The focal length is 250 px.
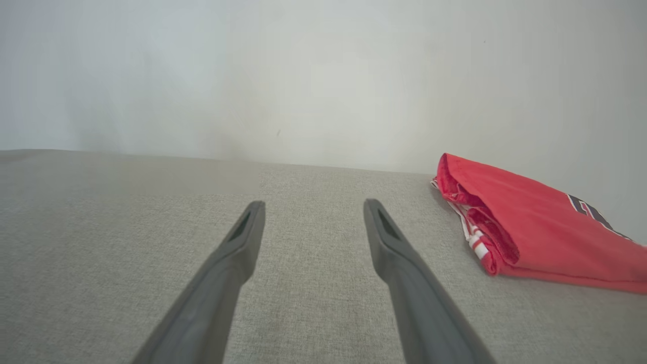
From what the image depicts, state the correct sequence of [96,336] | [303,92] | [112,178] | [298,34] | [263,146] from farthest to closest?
[263,146] → [303,92] → [298,34] → [112,178] → [96,336]

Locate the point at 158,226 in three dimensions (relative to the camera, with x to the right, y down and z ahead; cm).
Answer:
(-16.4, 2.6, 23.9)

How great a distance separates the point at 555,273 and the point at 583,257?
0.032 meters

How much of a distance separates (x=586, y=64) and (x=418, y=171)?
0.366 metres

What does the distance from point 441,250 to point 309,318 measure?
0.146m

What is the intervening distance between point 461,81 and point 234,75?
0.450m

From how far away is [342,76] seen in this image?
18.93 inches

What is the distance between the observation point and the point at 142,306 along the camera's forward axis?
0.170 metres

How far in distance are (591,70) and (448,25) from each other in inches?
11.90

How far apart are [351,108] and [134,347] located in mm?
494

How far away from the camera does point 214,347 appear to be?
6.1 cm

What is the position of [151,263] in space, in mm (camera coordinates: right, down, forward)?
(-144, 53, 201)

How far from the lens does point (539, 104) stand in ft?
1.576

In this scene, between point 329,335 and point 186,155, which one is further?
point 186,155

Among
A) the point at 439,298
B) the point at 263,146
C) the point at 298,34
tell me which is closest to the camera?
the point at 439,298

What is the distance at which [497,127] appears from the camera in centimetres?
50.9

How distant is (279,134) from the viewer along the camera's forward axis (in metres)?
0.548

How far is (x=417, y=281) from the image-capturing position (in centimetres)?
7.0

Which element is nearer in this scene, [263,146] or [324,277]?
[324,277]

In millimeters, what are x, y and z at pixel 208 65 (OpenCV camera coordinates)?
(-233, -270, 486)

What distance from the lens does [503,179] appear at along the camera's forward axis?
1.006 ft

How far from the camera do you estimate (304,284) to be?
0.638 feet

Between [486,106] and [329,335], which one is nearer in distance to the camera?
[329,335]
